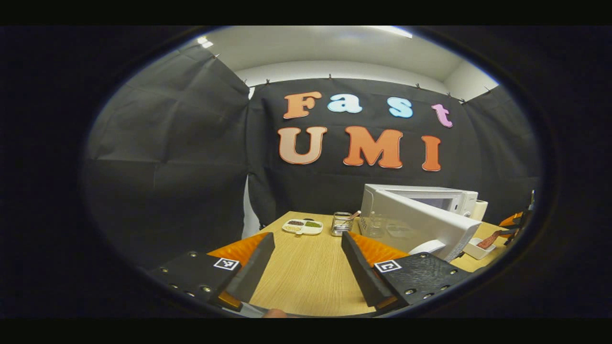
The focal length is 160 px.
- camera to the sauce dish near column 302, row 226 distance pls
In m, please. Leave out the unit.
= 0.618
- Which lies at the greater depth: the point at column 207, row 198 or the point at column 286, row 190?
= point at column 286, row 190
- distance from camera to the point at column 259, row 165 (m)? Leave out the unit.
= 1.092
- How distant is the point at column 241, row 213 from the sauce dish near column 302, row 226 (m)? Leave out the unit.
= 0.663
